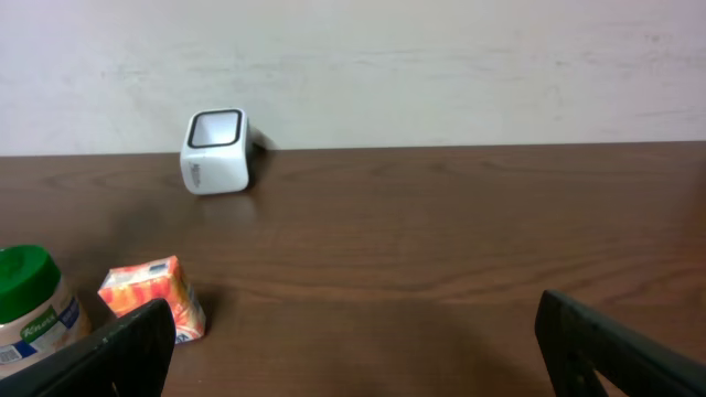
Input: The gripper must shift which way to line up with the jar at (45, 323), left or right?
Output: left
Input: The gripper must shift which way to line up with the orange packet at (146, 281), left or right?
Output: left
Input: If the hand keeps moving straight where it points, how far until the fingertips are level with the jar at (45, 323)? [cm] Digits only.
Output: 13
Input: From the fingertips, how far forward (along the gripper axis) is the orange packet at (146, 281)? [cm] Digits only.
Output: 13
